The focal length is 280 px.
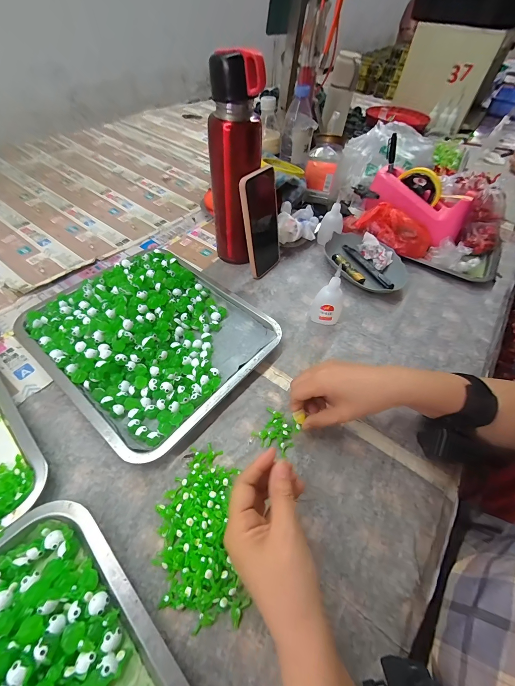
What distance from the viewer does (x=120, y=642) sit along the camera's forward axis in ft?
0.726

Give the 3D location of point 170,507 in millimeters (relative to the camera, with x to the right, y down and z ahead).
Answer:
(-87, 164, 279)

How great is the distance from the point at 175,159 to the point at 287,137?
13.22 inches

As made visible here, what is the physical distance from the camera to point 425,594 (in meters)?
0.256

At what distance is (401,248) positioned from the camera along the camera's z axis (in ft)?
1.709

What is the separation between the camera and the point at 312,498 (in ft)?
0.966

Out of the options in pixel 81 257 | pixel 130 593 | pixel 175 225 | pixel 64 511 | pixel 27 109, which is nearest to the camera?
pixel 130 593

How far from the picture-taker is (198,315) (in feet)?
1.405

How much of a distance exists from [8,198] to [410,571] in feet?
3.055

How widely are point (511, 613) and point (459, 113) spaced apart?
4.658ft

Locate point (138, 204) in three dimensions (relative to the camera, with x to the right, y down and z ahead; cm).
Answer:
(-26.8, -31.3, 63.1)

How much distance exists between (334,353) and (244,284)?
0.651ft

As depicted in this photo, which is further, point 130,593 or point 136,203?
point 136,203

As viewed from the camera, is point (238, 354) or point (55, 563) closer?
point (55, 563)

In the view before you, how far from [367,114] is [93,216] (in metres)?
1.086

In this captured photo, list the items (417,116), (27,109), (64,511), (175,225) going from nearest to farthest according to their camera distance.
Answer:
1. (64,511)
2. (175,225)
3. (417,116)
4. (27,109)

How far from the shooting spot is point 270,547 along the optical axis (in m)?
0.197

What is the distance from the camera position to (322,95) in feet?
3.026

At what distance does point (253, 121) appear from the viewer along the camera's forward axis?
1.252 feet

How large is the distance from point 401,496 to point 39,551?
35.3cm

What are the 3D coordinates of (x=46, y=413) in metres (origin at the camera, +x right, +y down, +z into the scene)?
(-0.253, 0.084, 0.335)

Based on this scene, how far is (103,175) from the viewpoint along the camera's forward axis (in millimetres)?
699

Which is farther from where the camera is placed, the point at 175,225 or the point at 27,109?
the point at 27,109
